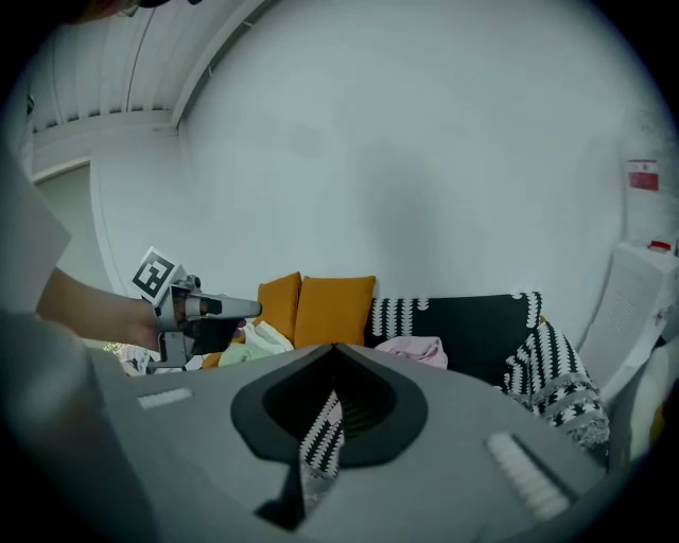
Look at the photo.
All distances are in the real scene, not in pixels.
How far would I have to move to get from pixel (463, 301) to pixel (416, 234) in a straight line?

That's roughly 0.402 m.

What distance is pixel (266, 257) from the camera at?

1.155 m.

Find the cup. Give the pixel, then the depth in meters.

This photo doesn't show any cup.

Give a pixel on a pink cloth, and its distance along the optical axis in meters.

(416, 349), 0.693 m

